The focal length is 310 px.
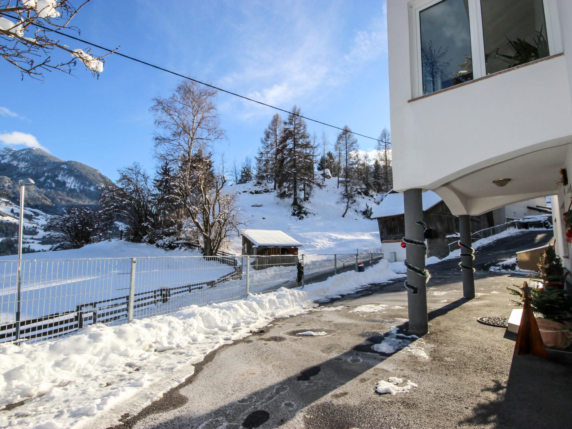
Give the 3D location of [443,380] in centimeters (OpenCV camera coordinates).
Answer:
(183, 194, 356)

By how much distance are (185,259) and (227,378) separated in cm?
342

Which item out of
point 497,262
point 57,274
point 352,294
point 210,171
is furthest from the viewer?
point 210,171

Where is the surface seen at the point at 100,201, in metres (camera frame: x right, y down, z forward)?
(-20.81, -1.49, 34.22)

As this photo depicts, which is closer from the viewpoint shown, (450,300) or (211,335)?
(211,335)

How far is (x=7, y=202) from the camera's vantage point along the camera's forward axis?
19.7m

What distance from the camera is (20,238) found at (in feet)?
39.0

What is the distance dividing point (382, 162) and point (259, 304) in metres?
62.7

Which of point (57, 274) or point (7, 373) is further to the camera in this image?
point (57, 274)

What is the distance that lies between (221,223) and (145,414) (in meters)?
20.5

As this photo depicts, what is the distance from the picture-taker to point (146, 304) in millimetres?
6250

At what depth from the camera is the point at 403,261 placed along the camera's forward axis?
996 inches

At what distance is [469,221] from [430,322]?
15.9 feet

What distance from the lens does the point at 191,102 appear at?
2128 cm

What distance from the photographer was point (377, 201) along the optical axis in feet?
186

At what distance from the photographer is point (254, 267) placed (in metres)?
9.14

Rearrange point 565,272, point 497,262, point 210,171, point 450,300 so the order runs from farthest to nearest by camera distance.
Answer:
point 210,171 → point 497,262 → point 450,300 → point 565,272

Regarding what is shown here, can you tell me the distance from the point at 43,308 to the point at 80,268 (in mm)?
1182

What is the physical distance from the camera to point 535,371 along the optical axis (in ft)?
12.2

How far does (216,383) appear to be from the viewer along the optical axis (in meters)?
3.57

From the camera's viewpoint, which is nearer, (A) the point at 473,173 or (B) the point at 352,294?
(A) the point at 473,173

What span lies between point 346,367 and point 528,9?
6045 millimetres

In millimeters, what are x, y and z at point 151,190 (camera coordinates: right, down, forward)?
(-14438, -2588, 32750)
